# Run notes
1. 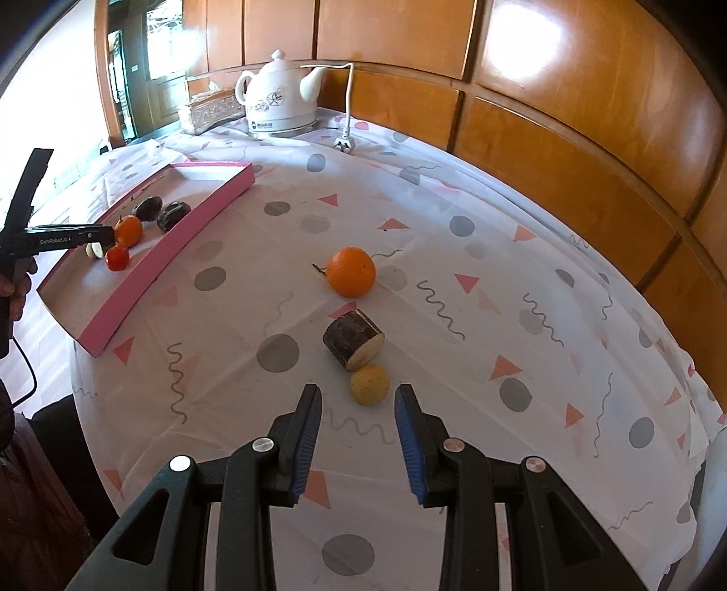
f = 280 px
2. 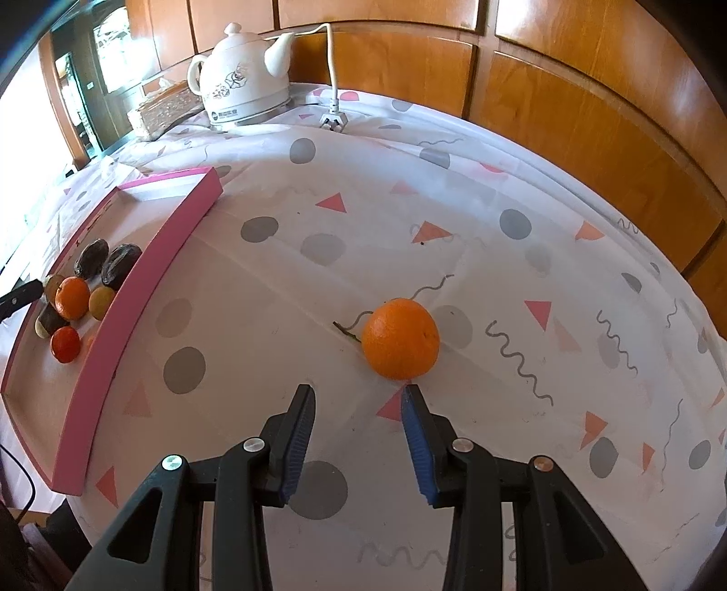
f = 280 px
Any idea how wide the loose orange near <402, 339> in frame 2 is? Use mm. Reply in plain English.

I'd estimate 39 mm.

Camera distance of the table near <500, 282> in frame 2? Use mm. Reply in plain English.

Roughly 184 mm.

